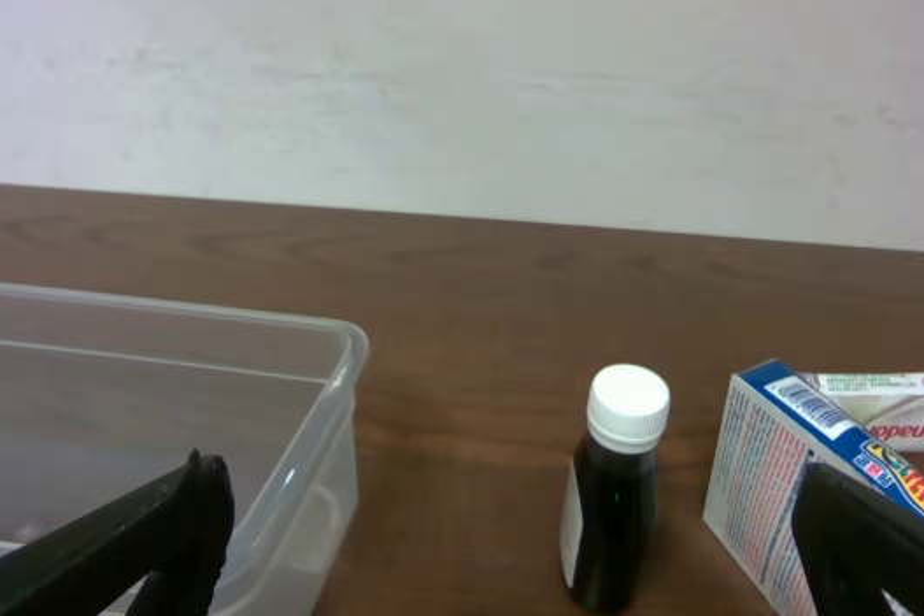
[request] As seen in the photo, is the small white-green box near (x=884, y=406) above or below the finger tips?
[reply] above
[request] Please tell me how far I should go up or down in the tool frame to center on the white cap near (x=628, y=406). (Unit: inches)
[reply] down 1.8 in
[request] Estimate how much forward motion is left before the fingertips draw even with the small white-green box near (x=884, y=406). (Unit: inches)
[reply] approximately 7.3 in
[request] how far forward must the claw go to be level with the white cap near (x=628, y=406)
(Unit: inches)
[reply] approximately 3.7 in
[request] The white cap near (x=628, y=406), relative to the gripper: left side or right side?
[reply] right
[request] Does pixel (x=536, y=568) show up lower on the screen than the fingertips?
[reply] yes
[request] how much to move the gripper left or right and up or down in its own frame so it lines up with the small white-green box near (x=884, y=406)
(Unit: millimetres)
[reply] right 202 mm; down 111 mm
